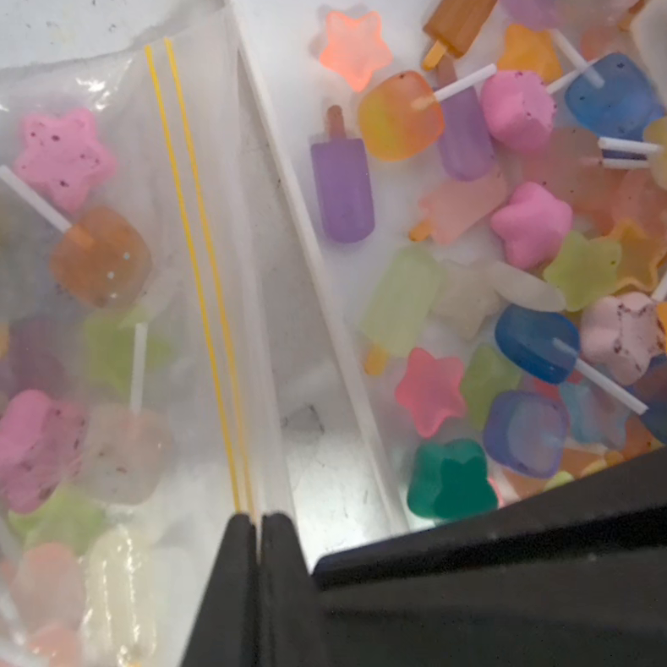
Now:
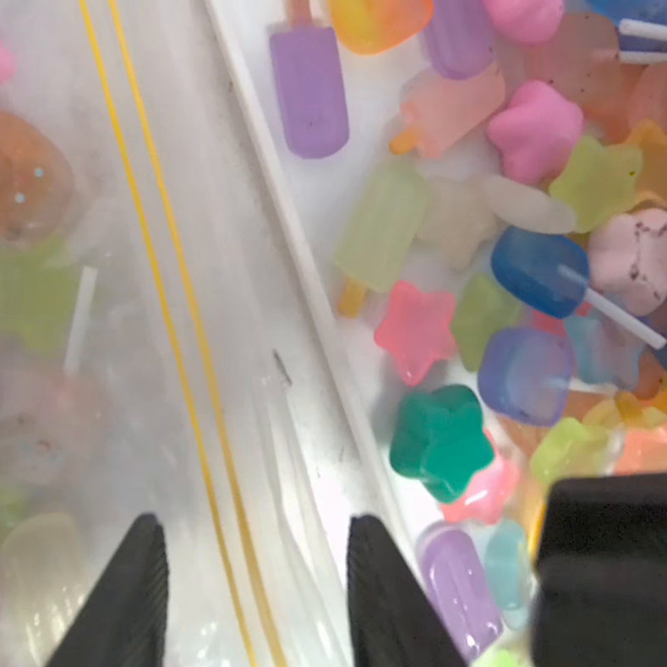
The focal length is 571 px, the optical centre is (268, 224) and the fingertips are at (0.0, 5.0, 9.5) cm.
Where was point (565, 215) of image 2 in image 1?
[556, 296]
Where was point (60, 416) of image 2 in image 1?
[133, 448]
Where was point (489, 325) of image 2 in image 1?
[492, 387]
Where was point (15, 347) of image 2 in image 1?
[103, 389]
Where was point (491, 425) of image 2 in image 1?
[495, 475]
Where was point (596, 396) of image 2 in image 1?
[589, 455]
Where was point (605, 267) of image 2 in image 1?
[592, 341]
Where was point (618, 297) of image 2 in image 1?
[604, 368]
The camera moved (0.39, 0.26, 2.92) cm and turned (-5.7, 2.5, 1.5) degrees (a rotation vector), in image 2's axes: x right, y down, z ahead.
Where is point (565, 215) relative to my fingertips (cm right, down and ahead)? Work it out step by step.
Same point in image 1: (556, 296)
Lens distortion: small
Without the rotation = (556, 296) rotated by (5.7, -2.5, -1.5) degrees = (525, 231)
Parallax in x = 525 − 565 = -40 px
Pixels from centre = 525 − 268 = 257 px
Depth = (focal length × move right − pixels from centre × move ahead) / parallax = (571 × 0.39 − 257 × 2.92) / (-40) = (222.69 − 750.44) / (-40) = -527.75 / (-40) = 13.2 cm
Right of the camera = (x − centre x) × depth / focal length = (565 − 268) × 13.2 / 571 = 6.9 cm
Down from the camera = (y − centre y) × depth / focal length = (215 − 224) × 13.2 / 571 = -0.2 cm
Offset = (right, down, depth) − fingertips = (6.9, -0.2, 13.2) − (0.0, 5.0, 9.5) = (6.9, -5.2, 3.7) cm
Would the fingertips close on that exact spot? no
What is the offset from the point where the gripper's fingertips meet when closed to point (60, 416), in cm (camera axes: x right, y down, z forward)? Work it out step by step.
Same point in image 1: (133, 448)
Lens distortion: small
Without the rotation = (133, 448) rotated by (5.7, -2.5, -1.5) degrees = (116, 390)
Parallax in x = 116 − 60 = 56 px
Pixels from centre = 116 − 268 = -152 px
Depth = (focal length × move right − pixels from centre × move ahead) / parallax = (571 × 0.39 − (-152) × 2.92) / 56 = (222.69 − (-443.84)) / 56 = 666.53 / 56 = 11.9 cm
Right of the camera ≈ -4.3 cm
Down from the camera ≈ 3.7 cm
Offset = (right, down, depth) − fingertips = (-4.3, 3.7, 11.9) − (0.0, 5.0, 9.5) = (-4.3, -1.3, 2.4) cm
Would the fingertips close on that exact spot? no
